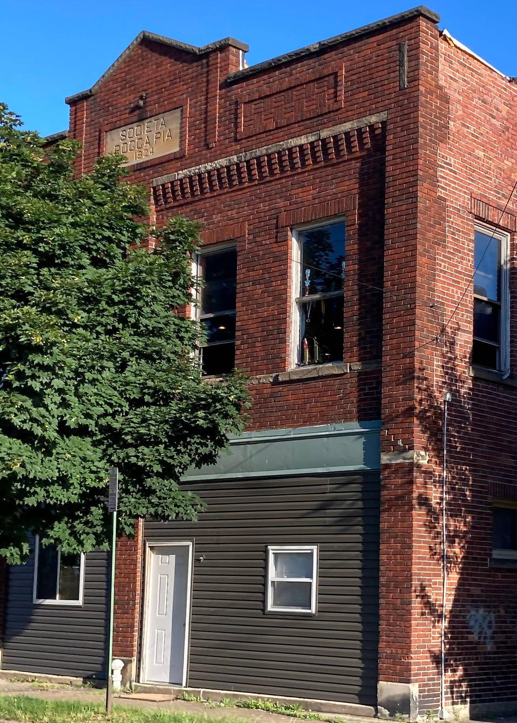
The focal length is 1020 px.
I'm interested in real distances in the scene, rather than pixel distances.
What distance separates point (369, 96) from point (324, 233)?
2.11 m

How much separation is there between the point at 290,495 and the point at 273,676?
259 cm

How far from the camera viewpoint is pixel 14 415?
12031 mm

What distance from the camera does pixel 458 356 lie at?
14.4 metres

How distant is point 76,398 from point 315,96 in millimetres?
6278

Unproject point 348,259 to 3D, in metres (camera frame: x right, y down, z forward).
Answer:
(1.32, -1.49, 14.97)

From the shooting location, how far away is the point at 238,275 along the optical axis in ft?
54.2

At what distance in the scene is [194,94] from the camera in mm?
17719

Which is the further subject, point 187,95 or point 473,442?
point 187,95

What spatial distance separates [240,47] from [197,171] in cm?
225

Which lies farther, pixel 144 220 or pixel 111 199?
pixel 144 220

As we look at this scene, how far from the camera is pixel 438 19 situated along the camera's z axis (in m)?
14.7

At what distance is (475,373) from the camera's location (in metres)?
14.7

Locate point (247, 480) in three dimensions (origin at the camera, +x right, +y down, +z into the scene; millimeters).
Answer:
(-162, 1835, 15734)

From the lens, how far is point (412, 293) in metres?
13.9

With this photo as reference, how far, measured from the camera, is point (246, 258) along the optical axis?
54.0 ft

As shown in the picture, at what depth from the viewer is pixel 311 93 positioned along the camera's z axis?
1583 cm

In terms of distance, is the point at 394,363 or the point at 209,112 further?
the point at 209,112

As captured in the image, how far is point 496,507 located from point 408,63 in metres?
6.53

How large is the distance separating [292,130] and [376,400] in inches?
183

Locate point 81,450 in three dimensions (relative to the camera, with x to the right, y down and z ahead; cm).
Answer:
(-225, 113, 1300)
